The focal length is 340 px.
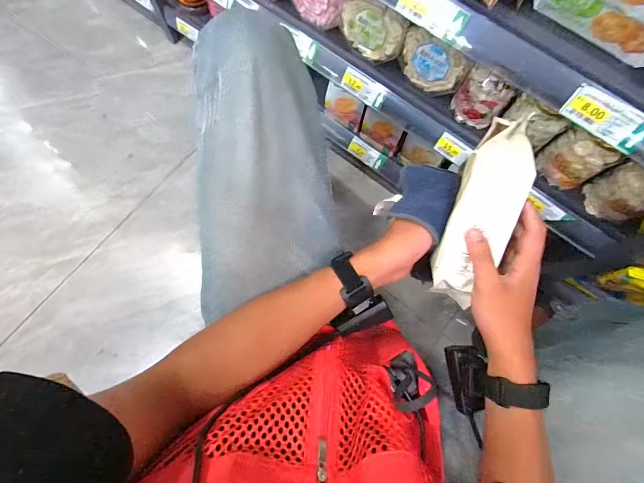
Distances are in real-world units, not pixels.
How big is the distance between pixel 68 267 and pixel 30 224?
0.467 ft

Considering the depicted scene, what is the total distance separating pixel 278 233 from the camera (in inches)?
15.48

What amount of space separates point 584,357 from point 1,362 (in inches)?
43.22

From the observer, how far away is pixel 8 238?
2.659ft

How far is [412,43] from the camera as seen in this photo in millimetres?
572

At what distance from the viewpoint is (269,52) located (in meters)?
0.354

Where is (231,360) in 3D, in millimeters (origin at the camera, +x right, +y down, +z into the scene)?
(-94, 124, 352)

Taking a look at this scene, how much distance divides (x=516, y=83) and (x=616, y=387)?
17.20 inches

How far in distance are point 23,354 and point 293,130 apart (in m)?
0.832

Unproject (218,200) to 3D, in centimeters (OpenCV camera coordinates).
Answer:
(-11.4, -4.5, 37.1)

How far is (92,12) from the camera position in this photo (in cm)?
98.4

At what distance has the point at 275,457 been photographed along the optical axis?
0.285 meters

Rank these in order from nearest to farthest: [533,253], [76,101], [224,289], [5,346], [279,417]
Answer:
[279,417], [533,253], [224,289], [5,346], [76,101]

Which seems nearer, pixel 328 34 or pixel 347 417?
pixel 347 417

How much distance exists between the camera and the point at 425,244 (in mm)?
387

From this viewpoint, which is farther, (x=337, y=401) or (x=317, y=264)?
(x=317, y=264)

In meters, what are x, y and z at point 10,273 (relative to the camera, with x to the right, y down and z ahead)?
(-0.728, 0.075, 0.791)

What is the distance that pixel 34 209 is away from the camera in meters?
0.826

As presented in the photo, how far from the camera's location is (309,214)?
0.402 m

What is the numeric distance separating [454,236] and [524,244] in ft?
0.225

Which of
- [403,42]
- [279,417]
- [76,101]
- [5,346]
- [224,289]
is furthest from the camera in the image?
[76,101]

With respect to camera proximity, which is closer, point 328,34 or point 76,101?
point 328,34

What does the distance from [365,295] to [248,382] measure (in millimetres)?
158
